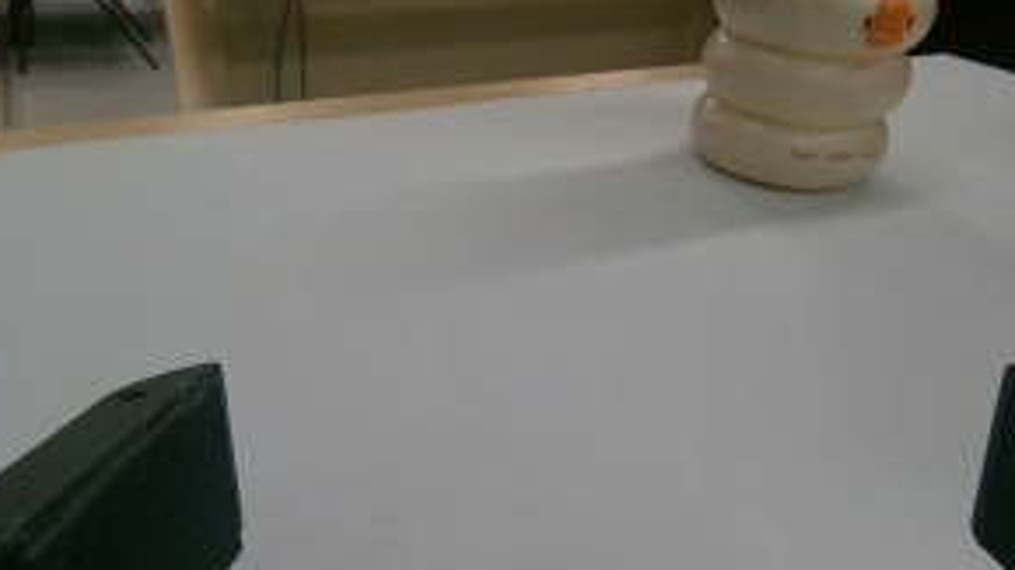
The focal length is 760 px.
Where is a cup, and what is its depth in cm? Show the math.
Location: (813, 71)
Edges: (706, 49), (908, 89)
Apparent size = √((908 - 706)² + (89 - 49)²) = 206 px
Actual size ≈ 9.9 cm
Depth = focal length · actual size / apparent size = 760 · 9.9 / 206 = 36.5 cm
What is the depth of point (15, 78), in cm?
268.2
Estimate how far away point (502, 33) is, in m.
1.66
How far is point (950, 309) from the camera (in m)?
0.30
